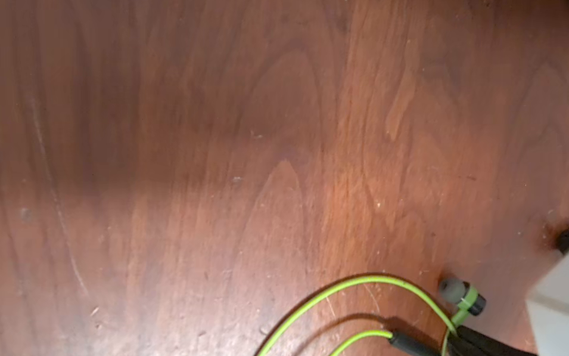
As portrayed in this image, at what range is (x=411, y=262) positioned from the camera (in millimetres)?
177

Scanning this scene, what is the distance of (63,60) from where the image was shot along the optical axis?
130 mm

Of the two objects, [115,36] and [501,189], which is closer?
[115,36]

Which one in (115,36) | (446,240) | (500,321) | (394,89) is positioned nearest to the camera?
(115,36)

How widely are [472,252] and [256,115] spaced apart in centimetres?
12.5

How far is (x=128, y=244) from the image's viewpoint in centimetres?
14.3

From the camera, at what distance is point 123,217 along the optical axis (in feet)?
0.464

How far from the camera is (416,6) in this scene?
0.157 meters

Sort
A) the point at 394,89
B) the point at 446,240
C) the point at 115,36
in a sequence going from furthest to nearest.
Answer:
the point at 446,240 → the point at 394,89 → the point at 115,36

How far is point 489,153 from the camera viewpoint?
0.180m

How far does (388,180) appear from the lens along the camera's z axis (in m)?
0.166

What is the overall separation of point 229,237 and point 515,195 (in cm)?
14.5

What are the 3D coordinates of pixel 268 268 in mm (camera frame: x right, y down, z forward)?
(-5, 33, 158)

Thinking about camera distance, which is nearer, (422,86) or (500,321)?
(422,86)

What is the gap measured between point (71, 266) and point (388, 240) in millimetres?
114

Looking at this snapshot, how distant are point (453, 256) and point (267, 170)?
101mm

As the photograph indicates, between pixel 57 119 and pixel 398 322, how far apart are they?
0.149m

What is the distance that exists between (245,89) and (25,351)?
10.1 cm

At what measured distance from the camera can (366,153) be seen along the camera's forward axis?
0.161 meters

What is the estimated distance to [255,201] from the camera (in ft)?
0.499

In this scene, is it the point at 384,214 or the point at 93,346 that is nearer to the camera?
the point at 93,346

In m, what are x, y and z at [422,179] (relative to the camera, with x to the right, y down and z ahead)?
(0.062, 0.001, 0.171)

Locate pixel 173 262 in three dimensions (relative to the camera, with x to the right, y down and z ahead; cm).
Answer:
(-3.6, 2.7, 14.8)
